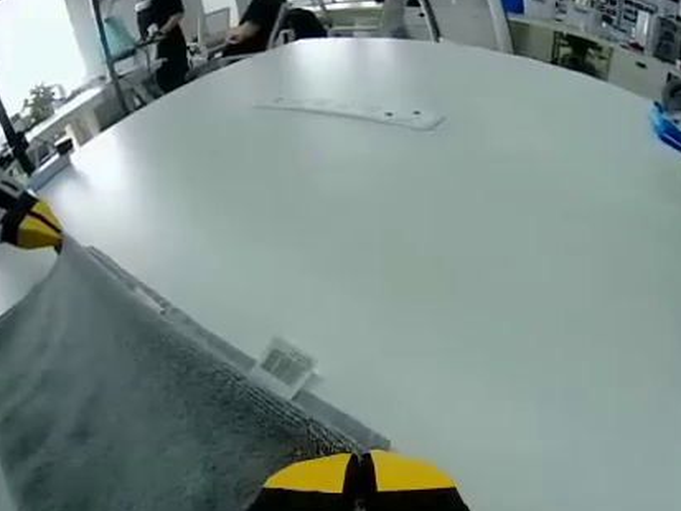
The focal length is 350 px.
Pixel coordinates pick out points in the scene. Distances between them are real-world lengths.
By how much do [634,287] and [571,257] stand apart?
0.179ft

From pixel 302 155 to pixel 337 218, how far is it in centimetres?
11.9

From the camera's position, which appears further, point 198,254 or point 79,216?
point 79,216

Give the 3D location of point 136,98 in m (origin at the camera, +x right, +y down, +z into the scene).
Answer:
(-1.386, -1.120, 1.917)

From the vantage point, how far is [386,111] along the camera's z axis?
416mm

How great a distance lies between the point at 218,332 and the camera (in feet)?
0.650

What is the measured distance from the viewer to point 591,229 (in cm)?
22.5

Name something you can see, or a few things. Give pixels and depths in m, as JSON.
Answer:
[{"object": "towel", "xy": [117, 407], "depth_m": 0.160}]

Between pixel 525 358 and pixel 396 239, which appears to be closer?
pixel 525 358

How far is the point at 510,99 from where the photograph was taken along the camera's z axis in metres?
0.438

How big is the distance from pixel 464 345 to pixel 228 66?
993mm

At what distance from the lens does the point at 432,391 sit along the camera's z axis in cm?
15.6

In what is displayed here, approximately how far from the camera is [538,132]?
0.354 metres

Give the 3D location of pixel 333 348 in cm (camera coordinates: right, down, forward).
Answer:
(-0.4, 4.9, 18.1)

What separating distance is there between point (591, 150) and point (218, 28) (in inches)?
169.53

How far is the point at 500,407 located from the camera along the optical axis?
14.3 centimetres

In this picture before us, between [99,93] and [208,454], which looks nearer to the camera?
[208,454]

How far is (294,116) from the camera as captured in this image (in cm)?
44.0
